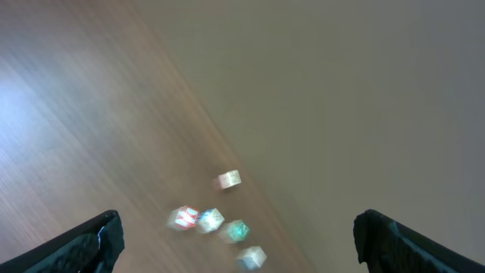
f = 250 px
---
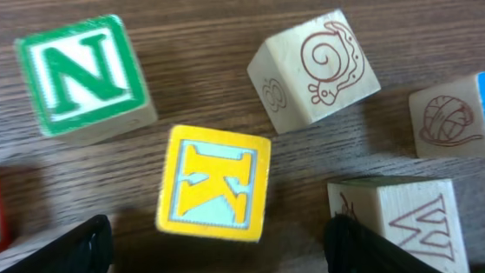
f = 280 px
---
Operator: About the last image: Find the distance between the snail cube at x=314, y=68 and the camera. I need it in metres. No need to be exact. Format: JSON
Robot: {"value_m": 0.09}
